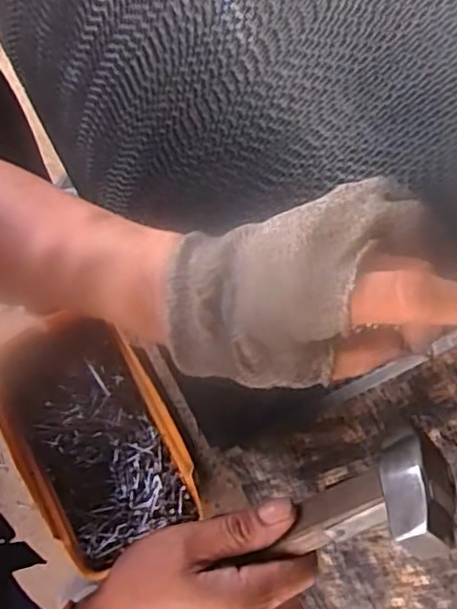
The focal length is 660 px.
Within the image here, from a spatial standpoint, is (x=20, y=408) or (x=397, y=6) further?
(x=20, y=408)

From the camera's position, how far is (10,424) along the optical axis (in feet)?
1.75

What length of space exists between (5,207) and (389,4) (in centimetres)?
22.1

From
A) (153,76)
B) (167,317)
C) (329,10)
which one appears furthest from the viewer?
(153,76)

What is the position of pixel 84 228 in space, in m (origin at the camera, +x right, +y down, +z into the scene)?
(-0.077, -0.040, 0.353)

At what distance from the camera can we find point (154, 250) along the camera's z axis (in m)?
0.35

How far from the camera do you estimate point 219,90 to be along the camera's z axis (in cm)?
40.7

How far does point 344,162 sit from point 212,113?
92 millimetres

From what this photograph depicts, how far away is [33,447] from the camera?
52.6 cm

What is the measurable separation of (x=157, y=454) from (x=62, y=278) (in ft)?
0.76

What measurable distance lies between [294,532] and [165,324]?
5.21 inches

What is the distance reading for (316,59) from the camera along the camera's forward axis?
37.5 centimetres

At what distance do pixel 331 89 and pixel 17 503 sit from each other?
28.41 inches

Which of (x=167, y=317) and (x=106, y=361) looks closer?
(x=167, y=317)

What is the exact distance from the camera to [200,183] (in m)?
0.43

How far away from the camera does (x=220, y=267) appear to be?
1.039ft

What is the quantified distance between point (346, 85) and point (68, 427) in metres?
0.33

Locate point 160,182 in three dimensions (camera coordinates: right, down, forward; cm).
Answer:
(-4.8, -8.1, 45.9)

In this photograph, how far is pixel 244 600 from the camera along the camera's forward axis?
1.096 feet

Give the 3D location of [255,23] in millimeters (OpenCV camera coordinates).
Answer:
(13, -153, 389)

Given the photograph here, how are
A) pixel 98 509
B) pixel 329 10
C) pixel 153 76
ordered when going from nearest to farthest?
pixel 329 10 < pixel 153 76 < pixel 98 509

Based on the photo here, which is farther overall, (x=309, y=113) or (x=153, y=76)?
(x=153, y=76)

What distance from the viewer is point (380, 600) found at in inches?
16.13
